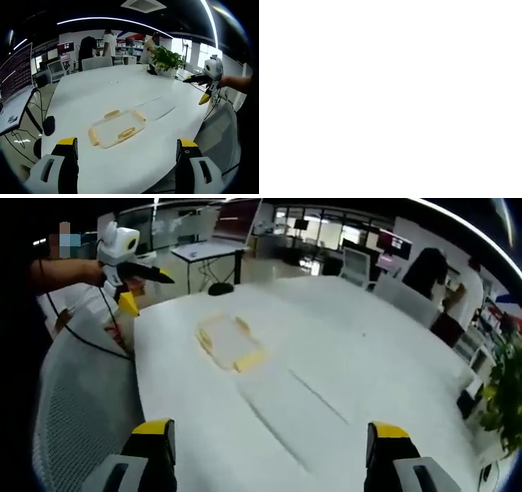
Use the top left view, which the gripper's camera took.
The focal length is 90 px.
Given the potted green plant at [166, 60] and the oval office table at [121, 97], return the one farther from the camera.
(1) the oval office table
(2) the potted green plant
2
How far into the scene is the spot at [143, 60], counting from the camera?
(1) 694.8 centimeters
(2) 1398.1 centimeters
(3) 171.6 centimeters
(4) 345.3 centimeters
3
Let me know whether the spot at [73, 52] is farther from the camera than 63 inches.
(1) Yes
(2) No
1
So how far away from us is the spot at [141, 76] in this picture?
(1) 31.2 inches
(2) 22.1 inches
1
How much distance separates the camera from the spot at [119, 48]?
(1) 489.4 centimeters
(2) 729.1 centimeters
1
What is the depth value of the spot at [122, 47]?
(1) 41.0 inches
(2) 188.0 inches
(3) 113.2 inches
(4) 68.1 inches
2
